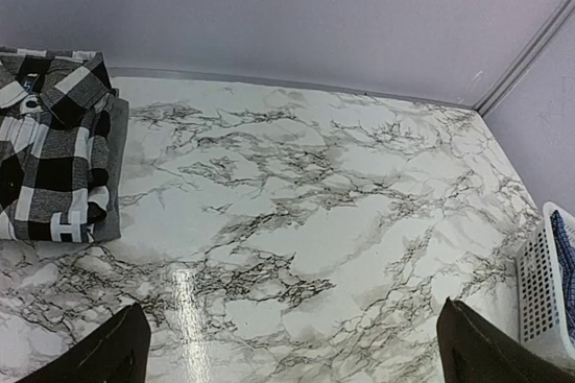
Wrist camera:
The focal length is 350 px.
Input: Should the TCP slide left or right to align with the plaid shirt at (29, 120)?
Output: Left
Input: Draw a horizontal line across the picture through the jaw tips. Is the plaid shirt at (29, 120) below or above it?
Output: Above
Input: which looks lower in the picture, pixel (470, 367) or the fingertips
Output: Pixel (470, 367)
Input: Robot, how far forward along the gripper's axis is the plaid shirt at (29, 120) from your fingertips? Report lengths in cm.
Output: Approximately 20.3 centimeters
